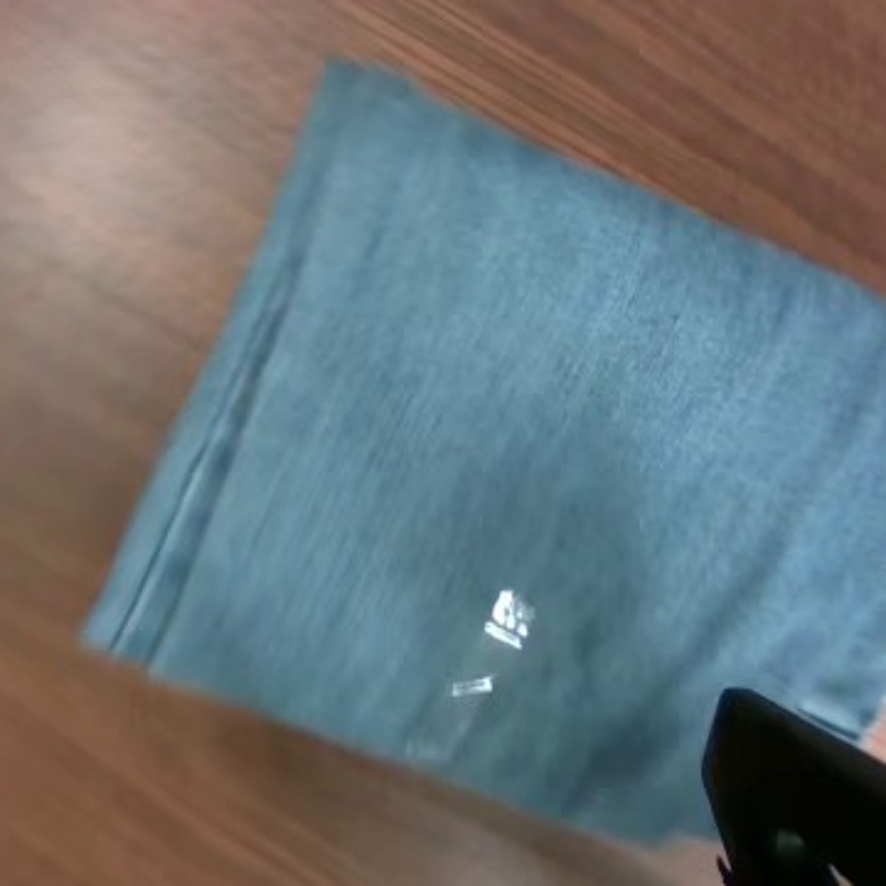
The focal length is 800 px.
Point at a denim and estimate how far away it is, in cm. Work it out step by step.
Position in the image: (589, 476)
Edge pixels: (458, 782), (703, 217)
Apparent size = √((703 - 458)² + (782 - 217)²) = 616 px
Physical size ≈ 17.3 cm
Depth = focal length · physical size / apparent size = 800 · 17.3 / 616 = 22.5 cm
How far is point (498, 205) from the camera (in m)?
0.21
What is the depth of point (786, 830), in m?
0.08
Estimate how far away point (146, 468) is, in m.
0.25
